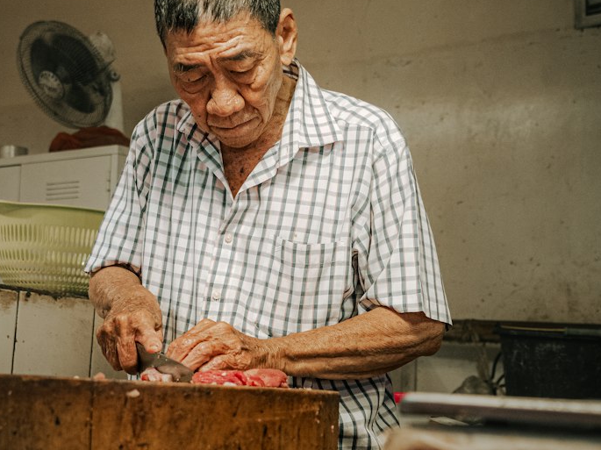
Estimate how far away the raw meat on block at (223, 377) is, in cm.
198.1
